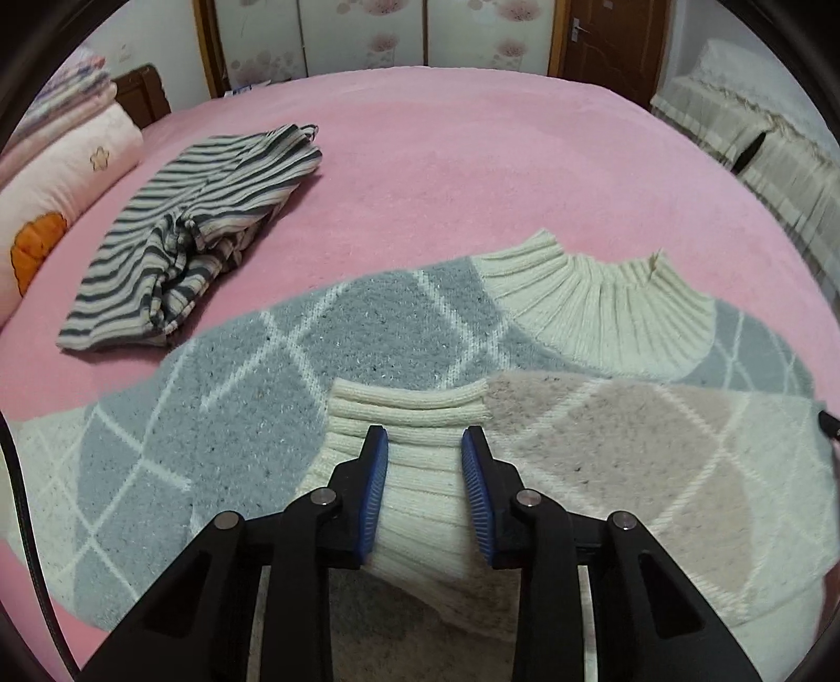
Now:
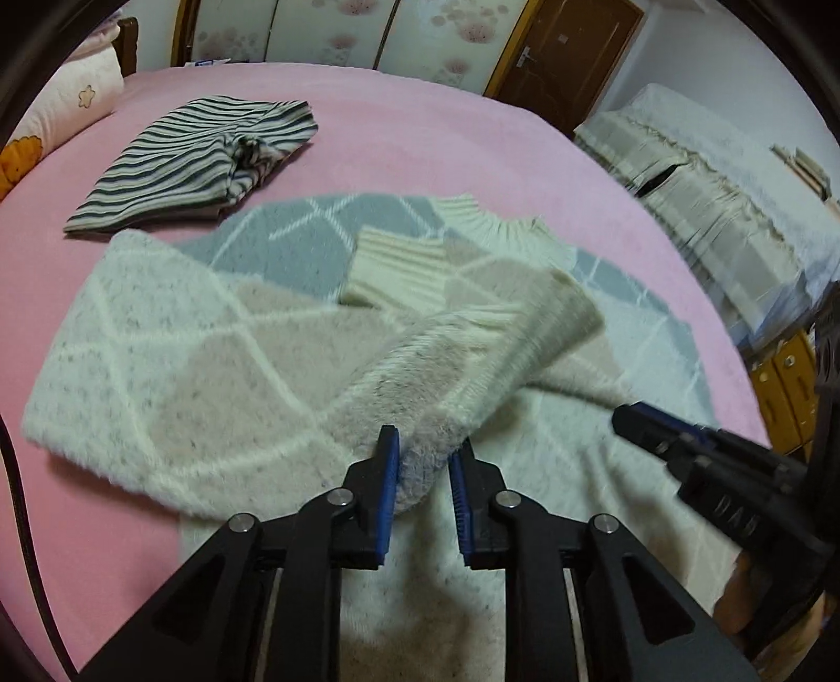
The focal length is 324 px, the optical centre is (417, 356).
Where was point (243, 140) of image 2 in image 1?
[181, 222]
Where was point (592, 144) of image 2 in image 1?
[673, 116]
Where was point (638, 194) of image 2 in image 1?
[734, 171]
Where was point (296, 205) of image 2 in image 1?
[245, 329]
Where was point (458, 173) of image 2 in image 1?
[530, 187]
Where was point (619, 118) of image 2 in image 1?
[693, 83]
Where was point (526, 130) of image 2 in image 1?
[604, 108]
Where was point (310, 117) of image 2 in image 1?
[306, 142]
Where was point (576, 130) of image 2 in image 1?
[653, 101]
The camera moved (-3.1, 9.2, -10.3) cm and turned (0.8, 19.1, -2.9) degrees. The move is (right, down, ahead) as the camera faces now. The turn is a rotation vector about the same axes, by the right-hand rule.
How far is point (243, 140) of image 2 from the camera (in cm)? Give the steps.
Same point in image 1: (181, 222)
Lens distortion: too large to triangulate
Depth ≈ 19.6 cm
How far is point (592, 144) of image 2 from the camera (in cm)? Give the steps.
Same point in image 1: (673, 116)
Lens distortion: too large to triangulate
Depth ≈ 129.7 cm
